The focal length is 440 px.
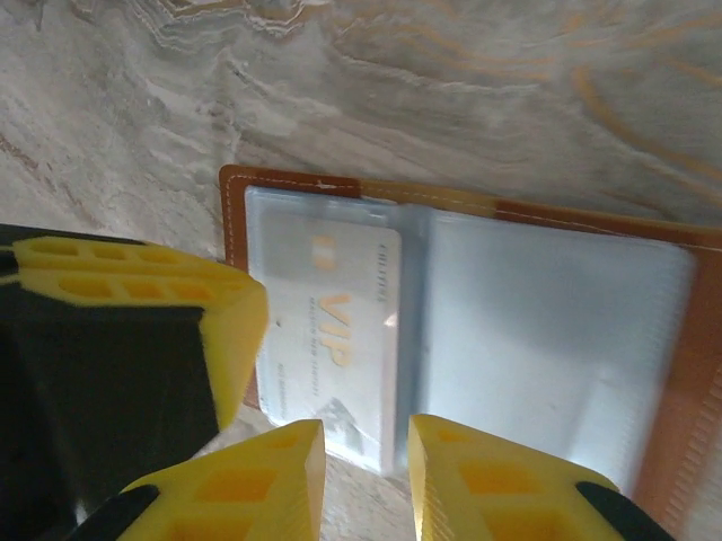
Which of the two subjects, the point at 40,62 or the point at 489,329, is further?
the point at 40,62

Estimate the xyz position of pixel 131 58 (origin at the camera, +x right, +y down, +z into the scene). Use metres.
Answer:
(-0.091, -0.084, 0.172)

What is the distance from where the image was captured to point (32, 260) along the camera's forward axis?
102 mm

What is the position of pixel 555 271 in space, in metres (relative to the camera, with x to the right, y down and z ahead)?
(0.047, 0.000, 0.107)

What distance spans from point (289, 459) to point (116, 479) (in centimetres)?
4.9

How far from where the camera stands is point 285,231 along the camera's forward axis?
0.149m

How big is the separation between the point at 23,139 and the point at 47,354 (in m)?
0.207

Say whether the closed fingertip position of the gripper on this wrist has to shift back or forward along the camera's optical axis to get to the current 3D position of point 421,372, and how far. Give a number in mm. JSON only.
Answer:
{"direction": "forward", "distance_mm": 42}

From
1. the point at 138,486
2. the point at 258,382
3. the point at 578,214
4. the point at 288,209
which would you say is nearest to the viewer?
the point at 138,486

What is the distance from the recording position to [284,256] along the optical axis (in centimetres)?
15.2

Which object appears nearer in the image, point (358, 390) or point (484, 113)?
point (484, 113)

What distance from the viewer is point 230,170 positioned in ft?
0.538

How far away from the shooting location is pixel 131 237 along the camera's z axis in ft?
0.676

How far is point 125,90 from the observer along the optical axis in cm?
17.9

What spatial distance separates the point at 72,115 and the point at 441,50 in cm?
17.6

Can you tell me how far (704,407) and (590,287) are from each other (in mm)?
41

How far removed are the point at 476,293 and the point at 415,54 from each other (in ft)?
0.221

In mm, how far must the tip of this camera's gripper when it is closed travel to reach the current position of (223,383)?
39

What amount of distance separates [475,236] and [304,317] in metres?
0.069

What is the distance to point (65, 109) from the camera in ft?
0.662

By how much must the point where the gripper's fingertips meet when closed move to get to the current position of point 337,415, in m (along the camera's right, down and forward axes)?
(-0.010, 0.017, 0.066)

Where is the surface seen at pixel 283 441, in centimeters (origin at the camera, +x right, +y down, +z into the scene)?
(-1.4, 3.1, 8.0)

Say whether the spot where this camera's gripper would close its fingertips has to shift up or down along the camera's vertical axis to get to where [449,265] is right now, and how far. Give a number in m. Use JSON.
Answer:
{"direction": "up", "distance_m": 0.037}

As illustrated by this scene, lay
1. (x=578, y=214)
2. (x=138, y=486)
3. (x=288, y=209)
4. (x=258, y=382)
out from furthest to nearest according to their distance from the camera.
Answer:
(x=258, y=382) > (x=288, y=209) > (x=578, y=214) > (x=138, y=486)

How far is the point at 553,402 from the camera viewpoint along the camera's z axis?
0.117m

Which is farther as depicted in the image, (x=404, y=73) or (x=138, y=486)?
(x=404, y=73)

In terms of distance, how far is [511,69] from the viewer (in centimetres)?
11.0
